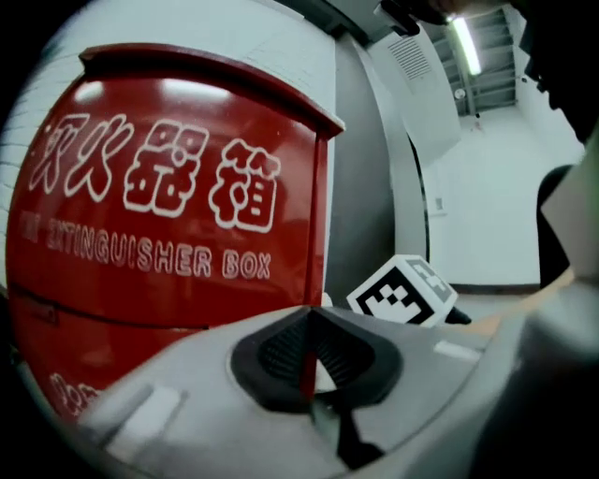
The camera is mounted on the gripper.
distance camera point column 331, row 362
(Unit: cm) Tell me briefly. I'd estimate 7.8 centimetres.
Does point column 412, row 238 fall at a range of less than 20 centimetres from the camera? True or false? false
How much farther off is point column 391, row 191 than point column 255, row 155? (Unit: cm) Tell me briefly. 17.8 centimetres behind.
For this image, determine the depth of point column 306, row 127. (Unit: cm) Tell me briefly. It's about 14.2 centimetres away.
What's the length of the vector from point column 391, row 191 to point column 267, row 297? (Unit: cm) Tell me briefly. ~33.1 centimetres
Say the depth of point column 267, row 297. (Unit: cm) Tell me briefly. 10.7 centimetres or so.
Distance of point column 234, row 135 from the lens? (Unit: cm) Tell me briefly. I'd estimate 9.7 centimetres.
